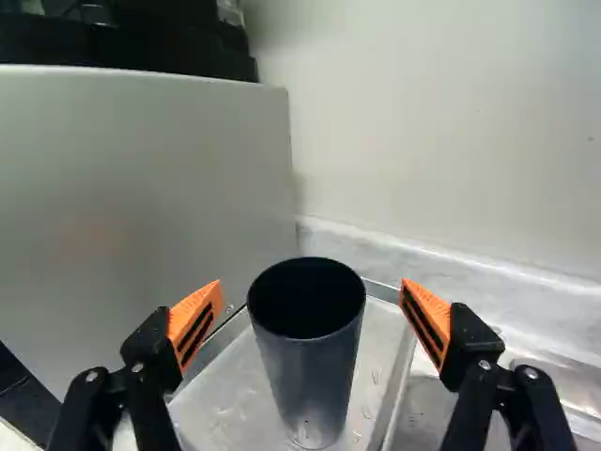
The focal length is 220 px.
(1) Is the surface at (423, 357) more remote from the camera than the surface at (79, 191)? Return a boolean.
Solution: true
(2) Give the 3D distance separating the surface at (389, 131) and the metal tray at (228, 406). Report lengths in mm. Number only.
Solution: 416
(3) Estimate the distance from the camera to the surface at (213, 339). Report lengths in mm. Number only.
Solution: 303
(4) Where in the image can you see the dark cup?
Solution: (310, 361)
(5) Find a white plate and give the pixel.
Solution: not in this picture
